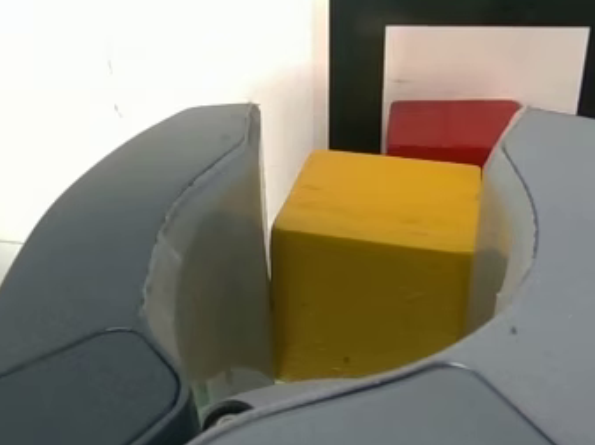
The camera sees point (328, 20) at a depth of two hundred nineteen millimetres.
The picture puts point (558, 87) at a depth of two hundred nineteen millimetres.
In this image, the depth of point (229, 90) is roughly two hundred thirty-five millimetres.
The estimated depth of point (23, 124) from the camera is two hundred fifty-four millimetres.
